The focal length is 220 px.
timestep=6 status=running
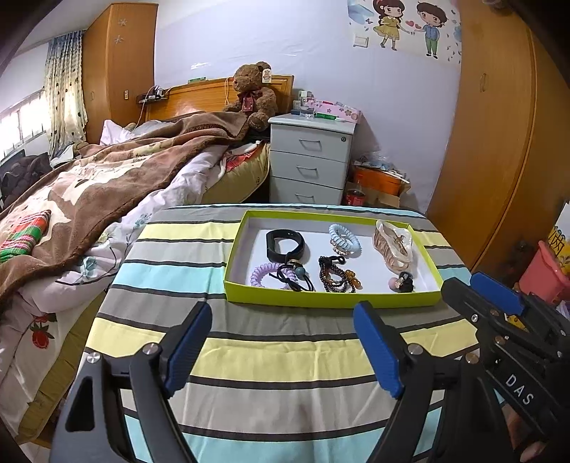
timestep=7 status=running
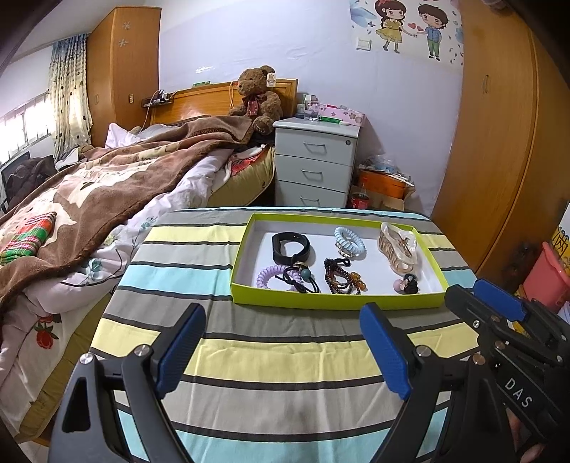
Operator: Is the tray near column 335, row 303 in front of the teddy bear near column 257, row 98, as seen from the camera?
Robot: yes
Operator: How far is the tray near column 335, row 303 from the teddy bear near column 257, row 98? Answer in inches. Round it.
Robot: ~47 in
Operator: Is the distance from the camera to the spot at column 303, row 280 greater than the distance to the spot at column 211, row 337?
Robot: yes
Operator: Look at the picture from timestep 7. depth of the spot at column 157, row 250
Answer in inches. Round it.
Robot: ~12 in
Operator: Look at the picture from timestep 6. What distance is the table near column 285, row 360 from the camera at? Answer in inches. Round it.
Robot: ~8 in
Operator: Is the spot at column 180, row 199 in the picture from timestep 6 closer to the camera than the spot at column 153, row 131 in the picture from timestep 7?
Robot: yes
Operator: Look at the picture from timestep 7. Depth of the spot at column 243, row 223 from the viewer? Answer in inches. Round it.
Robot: ~15 in
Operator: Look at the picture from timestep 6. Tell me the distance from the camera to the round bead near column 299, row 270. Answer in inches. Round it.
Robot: ~10 in
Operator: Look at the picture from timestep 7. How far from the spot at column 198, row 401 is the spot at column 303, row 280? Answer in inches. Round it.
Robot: ~7 in
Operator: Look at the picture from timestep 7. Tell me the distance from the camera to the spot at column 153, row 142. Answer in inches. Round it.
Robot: ~40 in
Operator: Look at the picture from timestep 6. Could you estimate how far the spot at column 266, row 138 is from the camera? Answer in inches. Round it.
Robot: ~41 in
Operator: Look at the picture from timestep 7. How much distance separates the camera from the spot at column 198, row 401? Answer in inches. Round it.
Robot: ~6 in
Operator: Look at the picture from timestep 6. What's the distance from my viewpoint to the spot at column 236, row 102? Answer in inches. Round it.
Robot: ~41 in
